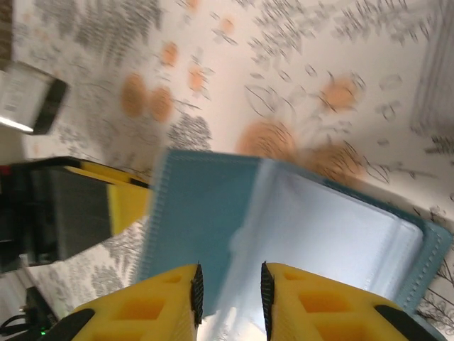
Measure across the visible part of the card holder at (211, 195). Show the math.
Physical size ~ 12.8 cm
Edge pixels: (150, 219), (433, 276)
Apparent size = sqrt((433 - 150)**2 + (276 - 219)**2) = 289 px
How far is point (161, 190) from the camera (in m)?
0.12
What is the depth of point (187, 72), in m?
0.21
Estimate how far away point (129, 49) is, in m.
0.25
